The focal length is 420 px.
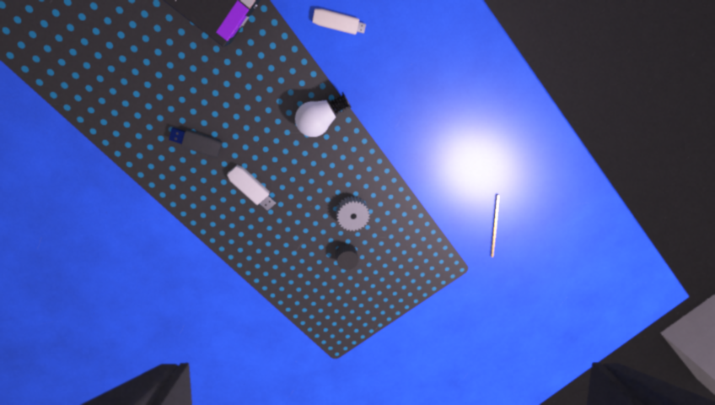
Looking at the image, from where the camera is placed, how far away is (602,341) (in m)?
0.581

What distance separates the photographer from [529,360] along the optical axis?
1.891ft

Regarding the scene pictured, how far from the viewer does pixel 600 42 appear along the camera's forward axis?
1.213 meters

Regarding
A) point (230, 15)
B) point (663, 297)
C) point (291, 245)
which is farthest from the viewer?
point (663, 297)

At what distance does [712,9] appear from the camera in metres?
1.220

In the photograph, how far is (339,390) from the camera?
21.58 inches

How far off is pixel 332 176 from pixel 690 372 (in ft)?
7.497

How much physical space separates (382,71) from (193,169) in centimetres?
20.2

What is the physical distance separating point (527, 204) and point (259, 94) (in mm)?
312

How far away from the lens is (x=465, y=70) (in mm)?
399

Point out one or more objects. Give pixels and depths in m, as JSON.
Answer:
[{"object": "plug", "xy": [338, 21], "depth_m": 0.360}, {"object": "cap", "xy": [346, 256], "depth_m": 0.445}, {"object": "bulb", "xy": [319, 115], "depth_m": 0.367}, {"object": "USB stick", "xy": [196, 142], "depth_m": 0.382}, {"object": "gear", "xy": [352, 213], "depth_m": 0.443}]

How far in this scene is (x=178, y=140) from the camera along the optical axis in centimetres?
38.1

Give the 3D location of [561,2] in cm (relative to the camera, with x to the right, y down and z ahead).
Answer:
(56.4, -55.0, 115.1)

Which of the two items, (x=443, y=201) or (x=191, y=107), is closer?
(x=191, y=107)

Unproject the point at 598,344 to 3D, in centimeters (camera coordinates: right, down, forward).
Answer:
(33.6, 19.9, 58.3)

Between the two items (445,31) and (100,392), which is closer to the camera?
(445,31)

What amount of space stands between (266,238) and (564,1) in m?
1.140

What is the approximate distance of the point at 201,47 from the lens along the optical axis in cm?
35.8
